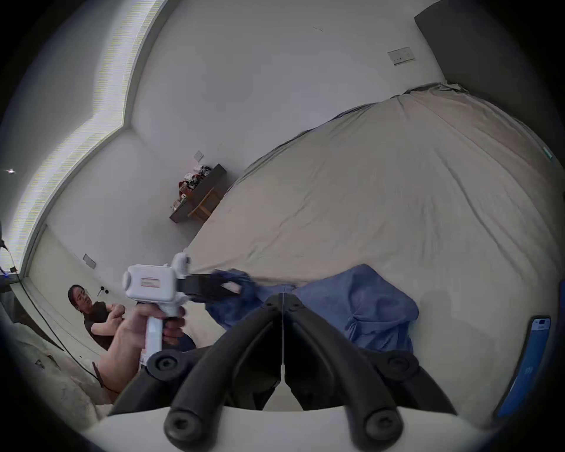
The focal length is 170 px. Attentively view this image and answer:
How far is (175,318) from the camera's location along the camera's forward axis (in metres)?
0.23

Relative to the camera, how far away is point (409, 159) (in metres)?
0.36

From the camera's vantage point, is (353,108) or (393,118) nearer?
(393,118)

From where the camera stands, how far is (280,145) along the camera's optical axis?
1.41 meters

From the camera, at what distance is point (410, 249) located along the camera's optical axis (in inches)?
9.35

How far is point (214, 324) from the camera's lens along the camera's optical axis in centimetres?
43.1

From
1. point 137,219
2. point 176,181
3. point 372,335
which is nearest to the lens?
point 372,335

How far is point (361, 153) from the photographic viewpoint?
1.753 ft

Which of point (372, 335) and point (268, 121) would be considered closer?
point (372, 335)

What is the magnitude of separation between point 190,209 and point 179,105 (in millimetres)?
1182

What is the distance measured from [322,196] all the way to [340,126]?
0.65 meters

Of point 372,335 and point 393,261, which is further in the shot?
point 393,261

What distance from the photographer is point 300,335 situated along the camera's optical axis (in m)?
0.07

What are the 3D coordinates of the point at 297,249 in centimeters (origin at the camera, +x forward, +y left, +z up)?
(43.1, -4.0, -5.8)

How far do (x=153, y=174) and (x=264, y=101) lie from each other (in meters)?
1.97

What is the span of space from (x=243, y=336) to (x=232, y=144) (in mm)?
1816

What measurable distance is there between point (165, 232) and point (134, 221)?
0.50 metres

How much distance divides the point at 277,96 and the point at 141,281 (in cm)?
140.1

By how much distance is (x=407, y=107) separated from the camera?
53.6cm

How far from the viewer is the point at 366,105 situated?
865 mm

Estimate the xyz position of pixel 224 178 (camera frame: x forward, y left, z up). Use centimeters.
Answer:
(193.3, 71.0, 59.4)

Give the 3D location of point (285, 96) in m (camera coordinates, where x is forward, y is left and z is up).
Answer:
(1.030, -0.019, 0.993)

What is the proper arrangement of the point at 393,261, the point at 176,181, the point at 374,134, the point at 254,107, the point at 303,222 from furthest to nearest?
1. the point at 176,181
2. the point at 254,107
3. the point at 374,134
4. the point at 303,222
5. the point at 393,261
